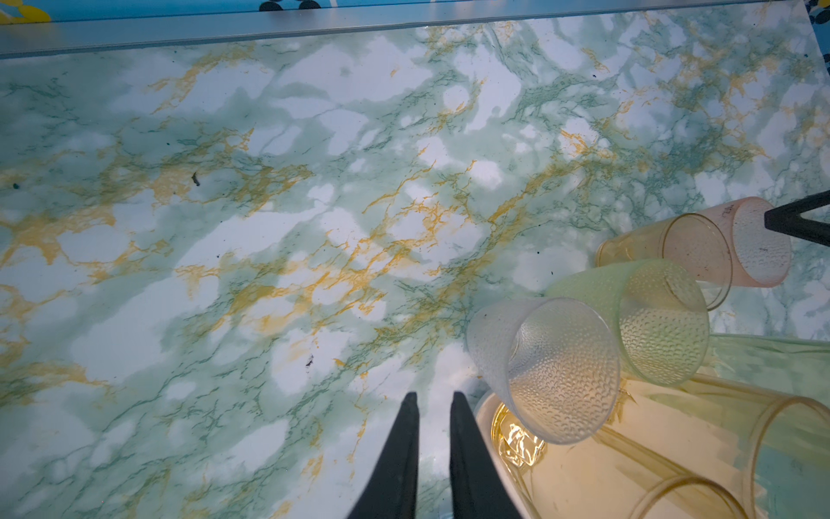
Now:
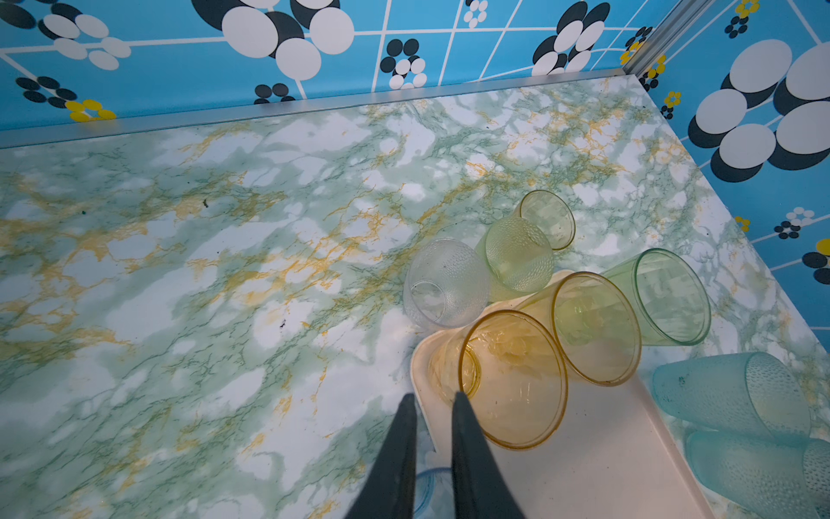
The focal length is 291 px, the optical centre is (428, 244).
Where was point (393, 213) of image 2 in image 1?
[457, 206]
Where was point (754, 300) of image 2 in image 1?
out of view
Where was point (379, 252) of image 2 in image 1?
[436, 264]
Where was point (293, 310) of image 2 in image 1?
[323, 342]
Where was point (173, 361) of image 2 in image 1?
[169, 409]
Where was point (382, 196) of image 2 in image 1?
[444, 178]
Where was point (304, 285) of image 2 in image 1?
[337, 308]
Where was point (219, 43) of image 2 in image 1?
out of view
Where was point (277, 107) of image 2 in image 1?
[294, 19]
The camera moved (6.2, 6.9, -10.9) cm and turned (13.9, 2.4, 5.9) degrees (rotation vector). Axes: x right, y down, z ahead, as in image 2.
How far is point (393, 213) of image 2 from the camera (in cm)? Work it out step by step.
Same point in image 1: (457, 206)
Lens distortion: small
Corrected for the turn = (457, 206) rotated by (-13.9, -2.4, -5.9) degrees = (444, 275)
Shift in y = 275 - 213 = 62 px
Pixels from centre = 275 - 244 = 31 px
Depth = (focal length × move down - pixels from centre × move ahead) / shift = (291 × 6.9 - 31 × (-10.9)) / 62 = (2007.9 - (-337.9)) / 62 = 2345.8 / 62 = 37.8 cm
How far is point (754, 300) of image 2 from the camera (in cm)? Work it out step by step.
Same point in image 1: out of view, so can't triangulate
Depth by eye ≈ 50.2 cm
